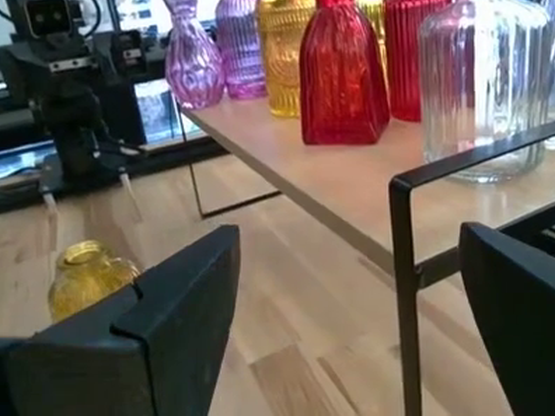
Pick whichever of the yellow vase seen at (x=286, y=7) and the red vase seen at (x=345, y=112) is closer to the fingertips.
red vase

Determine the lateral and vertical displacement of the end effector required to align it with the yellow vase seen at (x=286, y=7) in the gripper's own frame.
2.9 cm to the left; 4.7 cm up

